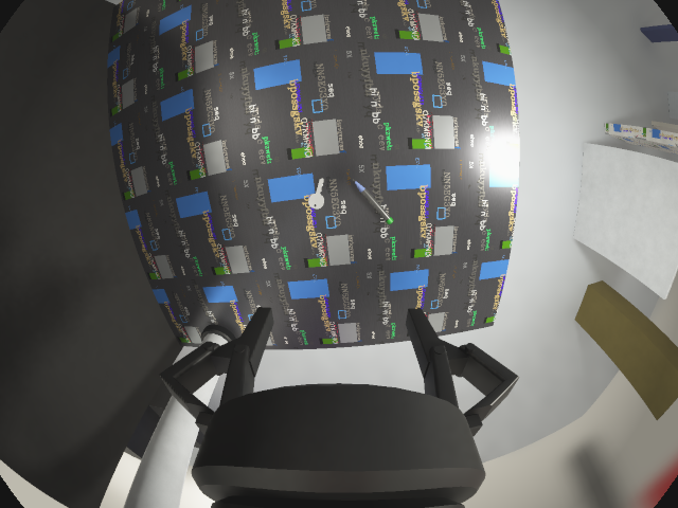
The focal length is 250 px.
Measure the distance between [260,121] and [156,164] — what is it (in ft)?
0.732

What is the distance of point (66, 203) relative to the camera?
242 mm

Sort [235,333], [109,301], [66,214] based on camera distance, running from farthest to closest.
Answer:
1. [235,333]
2. [109,301]
3. [66,214]

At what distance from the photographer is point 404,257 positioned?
439 millimetres

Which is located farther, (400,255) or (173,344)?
(173,344)

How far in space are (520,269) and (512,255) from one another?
0.132 m

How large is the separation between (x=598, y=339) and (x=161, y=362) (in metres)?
2.478

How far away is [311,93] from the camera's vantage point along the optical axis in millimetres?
328

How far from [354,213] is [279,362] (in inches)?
53.86

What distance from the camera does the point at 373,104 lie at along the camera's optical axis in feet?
1.098

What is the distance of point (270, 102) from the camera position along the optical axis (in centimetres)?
33.2

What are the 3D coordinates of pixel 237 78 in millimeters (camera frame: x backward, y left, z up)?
(-313, 162, 281)

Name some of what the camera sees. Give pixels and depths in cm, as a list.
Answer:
- key [317, 197]: 39.3 cm
- marker [374, 203]: 38.8 cm

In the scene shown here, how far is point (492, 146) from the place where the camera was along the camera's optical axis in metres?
0.352

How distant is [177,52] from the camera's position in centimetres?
27.9

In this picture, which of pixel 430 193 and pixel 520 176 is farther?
pixel 520 176

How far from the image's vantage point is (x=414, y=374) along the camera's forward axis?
151.8 centimetres

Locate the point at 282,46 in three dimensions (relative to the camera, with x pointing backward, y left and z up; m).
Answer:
(-0.292, 0.089, 0.325)
